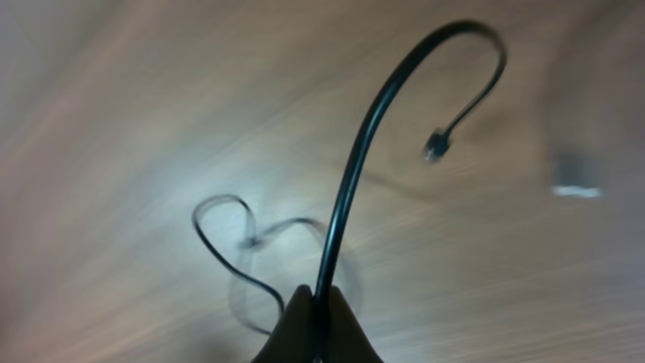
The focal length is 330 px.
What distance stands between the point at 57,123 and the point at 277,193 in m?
0.393

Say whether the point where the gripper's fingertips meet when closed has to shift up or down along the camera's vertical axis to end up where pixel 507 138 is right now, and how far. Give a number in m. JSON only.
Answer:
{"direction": "up", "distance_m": 0.068}

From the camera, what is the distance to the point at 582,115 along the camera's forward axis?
234 mm

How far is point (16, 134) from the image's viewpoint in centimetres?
52.6

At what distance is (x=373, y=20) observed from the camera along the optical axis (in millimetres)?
290

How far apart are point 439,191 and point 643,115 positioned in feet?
0.463

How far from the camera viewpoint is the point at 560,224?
24.3 centimetres

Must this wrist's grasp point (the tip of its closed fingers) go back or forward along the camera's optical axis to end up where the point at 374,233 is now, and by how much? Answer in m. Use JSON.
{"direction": "forward", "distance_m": 0.208}

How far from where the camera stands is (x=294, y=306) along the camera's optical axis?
0.077 metres

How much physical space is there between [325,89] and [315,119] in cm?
3.0

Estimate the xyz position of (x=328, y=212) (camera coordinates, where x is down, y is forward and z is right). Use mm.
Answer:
(31, 319, 8)

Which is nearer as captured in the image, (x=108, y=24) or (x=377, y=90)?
(x=377, y=90)

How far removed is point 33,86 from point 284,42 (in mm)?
396

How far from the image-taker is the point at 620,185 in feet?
0.747

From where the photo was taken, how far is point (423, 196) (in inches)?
11.11

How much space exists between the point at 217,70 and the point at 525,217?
1.088ft

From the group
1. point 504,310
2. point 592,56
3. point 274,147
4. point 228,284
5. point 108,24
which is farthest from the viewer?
point 108,24

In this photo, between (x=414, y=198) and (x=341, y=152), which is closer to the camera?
(x=414, y=198)

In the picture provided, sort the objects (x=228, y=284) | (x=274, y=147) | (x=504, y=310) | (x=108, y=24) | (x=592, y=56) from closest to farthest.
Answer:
(x=592, y=56)
(x=504, y=310)
(x=274, y=147)
(x=228, y=284)
(x=108, y=24)

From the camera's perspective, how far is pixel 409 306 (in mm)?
293

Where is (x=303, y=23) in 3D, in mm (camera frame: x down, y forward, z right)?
(-153, 317, -15)

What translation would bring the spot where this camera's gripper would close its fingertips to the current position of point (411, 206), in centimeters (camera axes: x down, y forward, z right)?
(-1.2, 19.2, 8.1)

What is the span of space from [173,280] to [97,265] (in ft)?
0.500

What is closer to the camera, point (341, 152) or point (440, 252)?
point (440, 252)

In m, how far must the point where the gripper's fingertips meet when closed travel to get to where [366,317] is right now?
0.240

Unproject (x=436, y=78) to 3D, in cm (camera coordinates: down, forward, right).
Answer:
(-8.5, 27.2, 9.8)

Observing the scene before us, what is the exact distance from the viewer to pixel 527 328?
0.257m
